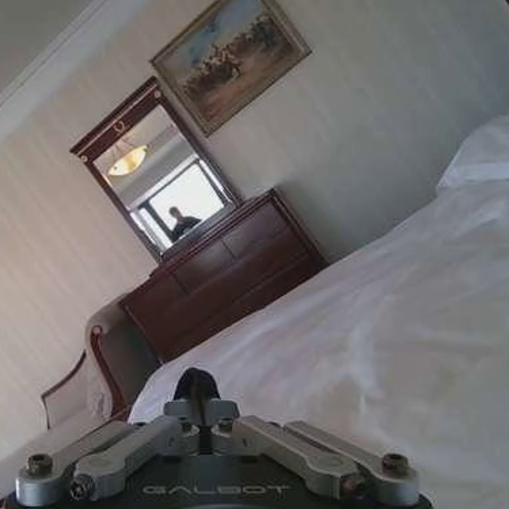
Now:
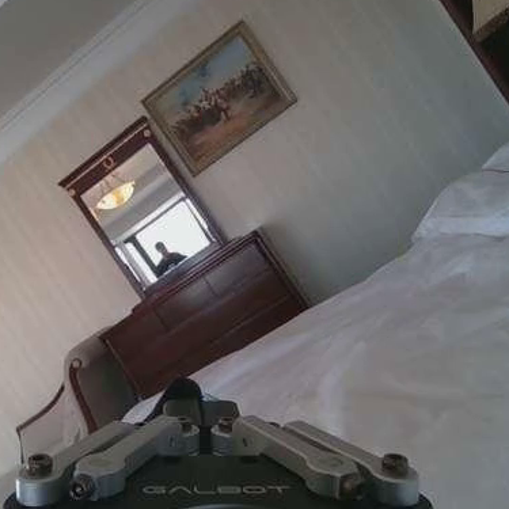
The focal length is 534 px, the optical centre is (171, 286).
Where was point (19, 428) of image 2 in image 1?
[44, 395]
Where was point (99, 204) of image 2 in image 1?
[112, 170]
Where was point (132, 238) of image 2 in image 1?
[146, 203]
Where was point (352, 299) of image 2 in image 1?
[376, 252]
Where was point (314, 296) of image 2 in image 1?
[334, 253]
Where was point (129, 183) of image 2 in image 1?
[141, 148]
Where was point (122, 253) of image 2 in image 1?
[138, 218]
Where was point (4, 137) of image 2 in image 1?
[13, 106]
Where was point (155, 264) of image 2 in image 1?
[170, 228]
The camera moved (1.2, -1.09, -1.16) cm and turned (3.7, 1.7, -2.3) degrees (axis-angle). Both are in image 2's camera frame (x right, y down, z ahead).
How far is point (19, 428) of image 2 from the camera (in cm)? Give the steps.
Same point in image 1: (44, 395)
Lens distortion: small
With the camera's turn undone = (44, 395) rotated by (-3.7, -1.7, 2.3) degrees = (20, 427)
Parallax in x = 20 - 19 = 1 px, too small to triangulate
Estimated depth ~ 397.2 cm
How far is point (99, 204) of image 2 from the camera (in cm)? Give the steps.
Same point in image 1: (112, 170)
Lens distortion: small
With the camera's turn undone = (112, 170) rotated by (-3.7, -1.7, 2.3) degrees = (101, 203)
Parallax in x = 101 - 99 = 2 px, too small to triangulate
Estimated depth ~ 357.8 cm
